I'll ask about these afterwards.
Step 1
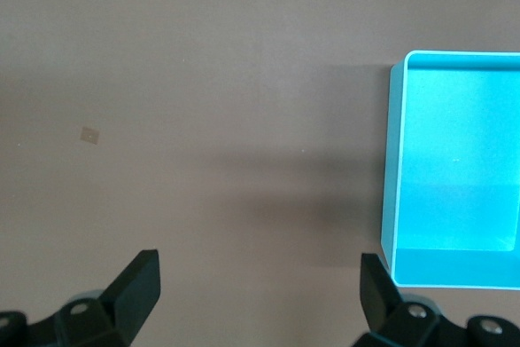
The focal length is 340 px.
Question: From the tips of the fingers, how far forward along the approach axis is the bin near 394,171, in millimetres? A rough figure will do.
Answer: 320 mm.

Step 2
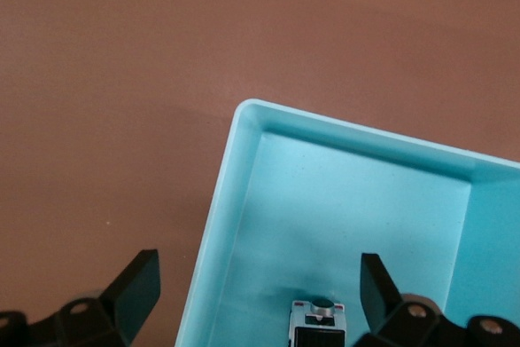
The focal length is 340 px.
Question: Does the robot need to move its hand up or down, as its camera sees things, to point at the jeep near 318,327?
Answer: Down.

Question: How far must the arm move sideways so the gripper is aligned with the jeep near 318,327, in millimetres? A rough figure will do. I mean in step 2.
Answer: Right 40 mm.

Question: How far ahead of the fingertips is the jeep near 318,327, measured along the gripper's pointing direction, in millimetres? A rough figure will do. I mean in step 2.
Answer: 116 mm.

